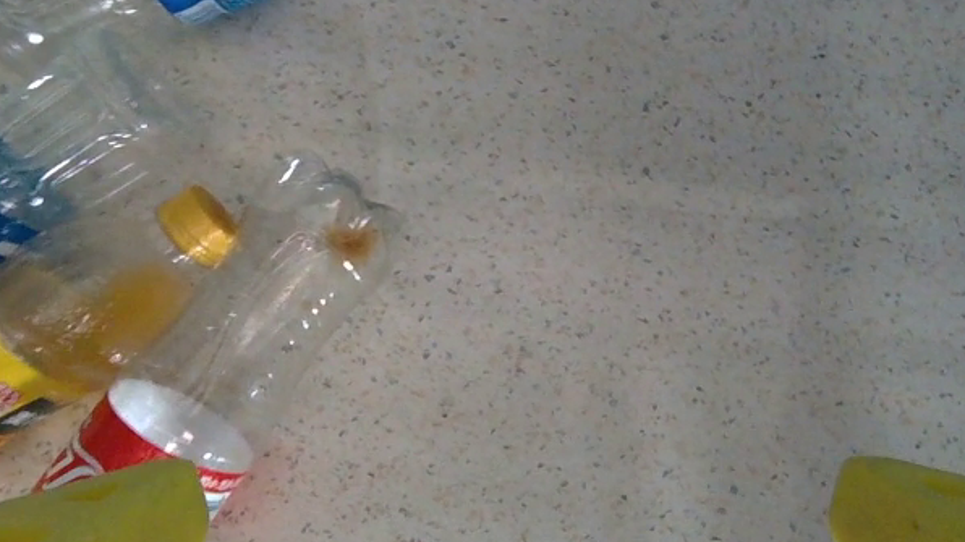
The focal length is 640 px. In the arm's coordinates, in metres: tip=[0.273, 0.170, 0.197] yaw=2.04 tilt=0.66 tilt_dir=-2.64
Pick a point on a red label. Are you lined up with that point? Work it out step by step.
Red label: at (106, 444)
Spot straight below the gripper: (524, 419)
Error right in the picture ≈ -0.147 m
Error up in the picture ≈ -0.005 m
Picture right, in the arm's axes = (cos(yaw), sin(yaw)) = (cos(2.04), sin(2.04)) = (-0.452, 0.892)
Picture up, in the arm's axes = (-sin(yaw), cos(yaw)) = (-0.892, -0.452)
Move = error right * picture right + error up * picture up = -0.147 * (-0.452, 0.892) + (-0.005) * (-0.892, -0.452) = (0.071, -0.129) m
Target = tip + move = (0.273, 0.170) + (0.071, -0.129) = (0.344, 0.041) m
Length of the move = sqrt(0.071^2 + (-0.129)^2) = 0.147 m
Lined up (within 0.02 m)? 0.147 >= 0.02, so no
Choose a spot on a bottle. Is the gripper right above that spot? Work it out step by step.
Bottle: at (203, 402)
Spot straight below the gripper: (524, 419)
Error right in the picture ≈ -0.127 m
Error up in the picture ≈ 0.009 m
Picture right, in the arm's axes = (cos(yaw), sin(yaw)) = (cos(2.04), sin(2.04)) = (-0.452, 0.892)
Picture up, in the arm's axes = (-sin(yaw), cos(yaw)) = (-0.892, -0.452)
Move = error right * picture right + error up * picture up = -0.127 * (-0.452, 0.892) + 0.009 * (-0.892, -0.452) = (0.049, -0.117) m
Target = tip + move = (0.273, 0.170) + (0.049, -0.117) = (0.322, 0.053) m
Length of the move = sqrt(0.049^2 + (-0.117)^2) = 0.127 m
Lined up (within 0.02 m)? 0.127 >= 0.02, so no
